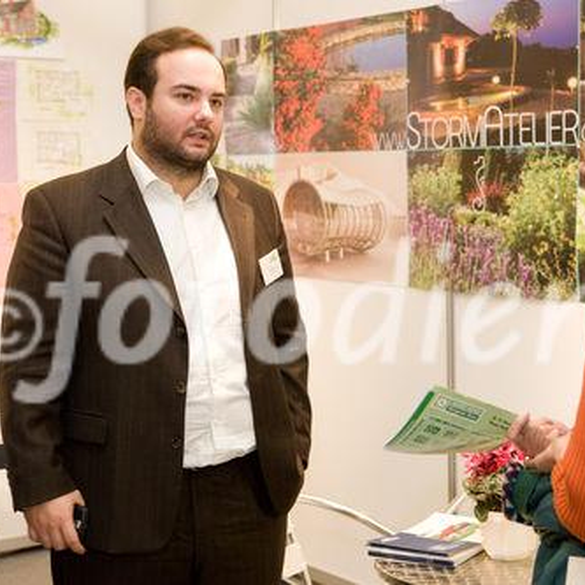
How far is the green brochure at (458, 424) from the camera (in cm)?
164.7
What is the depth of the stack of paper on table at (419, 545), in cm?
258.4
